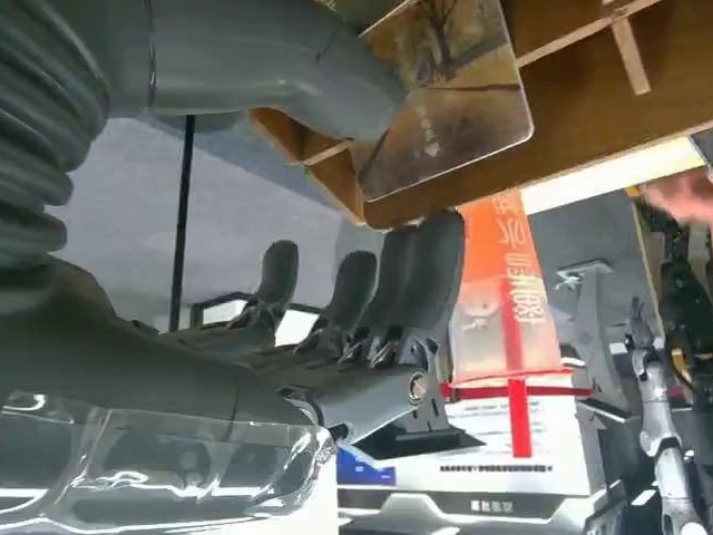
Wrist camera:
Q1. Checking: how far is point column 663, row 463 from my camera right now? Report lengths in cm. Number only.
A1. 148.0

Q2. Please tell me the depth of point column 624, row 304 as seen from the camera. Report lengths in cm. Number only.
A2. 324.9

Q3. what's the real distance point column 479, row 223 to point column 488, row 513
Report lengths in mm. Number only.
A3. 5946

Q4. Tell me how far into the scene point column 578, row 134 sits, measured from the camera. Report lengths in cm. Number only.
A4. 13.7

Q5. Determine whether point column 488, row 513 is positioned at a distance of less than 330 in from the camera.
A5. yes

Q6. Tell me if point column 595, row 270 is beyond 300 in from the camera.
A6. no

